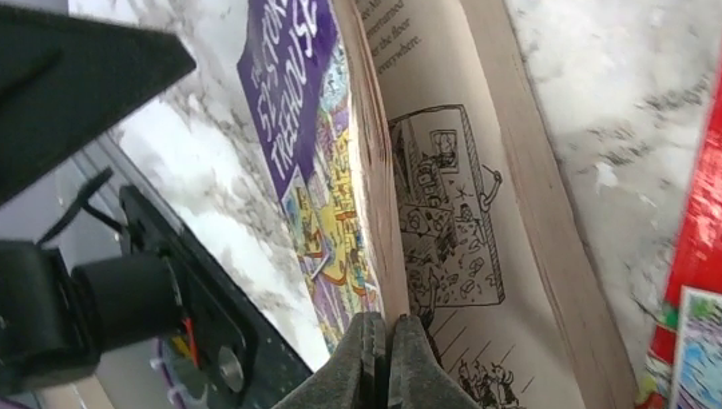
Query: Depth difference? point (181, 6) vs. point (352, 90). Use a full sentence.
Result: Measured from the camera, point (181, 6) sits behind point (352, 90) by 193 millimeters.
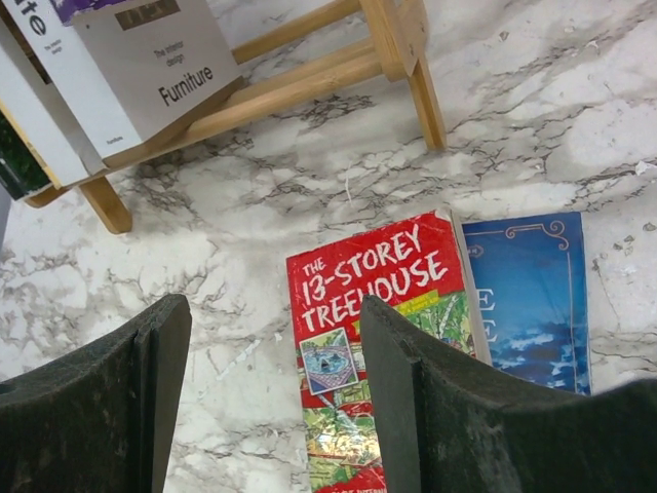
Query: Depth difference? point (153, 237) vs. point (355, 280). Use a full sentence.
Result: Measured from the camera, point (153, 237) sits behind point (355, 280) by 155 millimeters.
